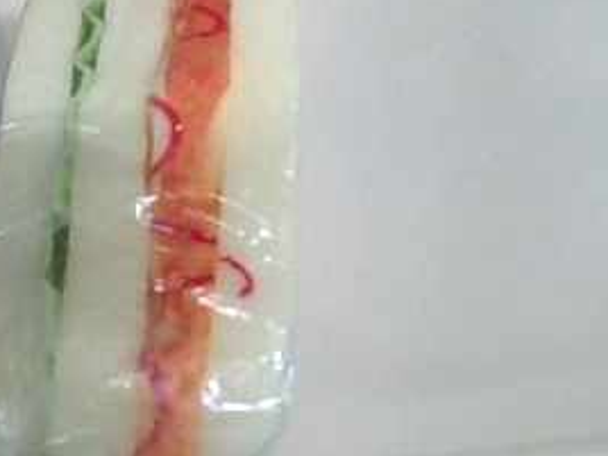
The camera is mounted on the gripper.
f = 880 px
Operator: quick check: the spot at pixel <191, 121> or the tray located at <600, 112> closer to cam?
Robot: spot at pixel <191, 121>
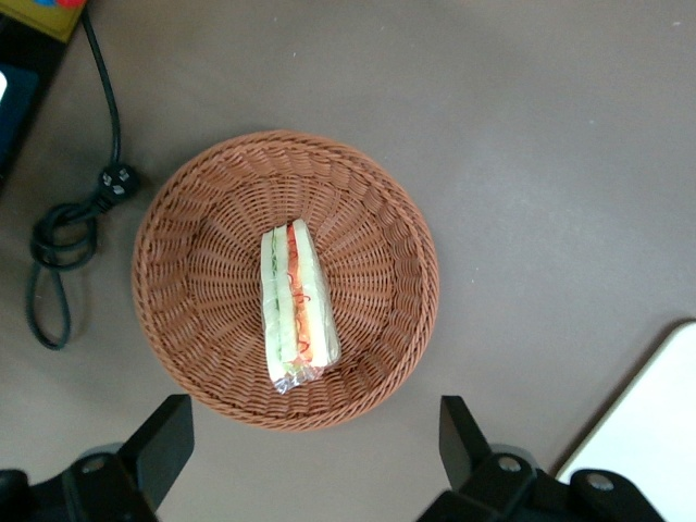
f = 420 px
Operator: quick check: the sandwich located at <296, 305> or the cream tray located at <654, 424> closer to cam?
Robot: sandwich
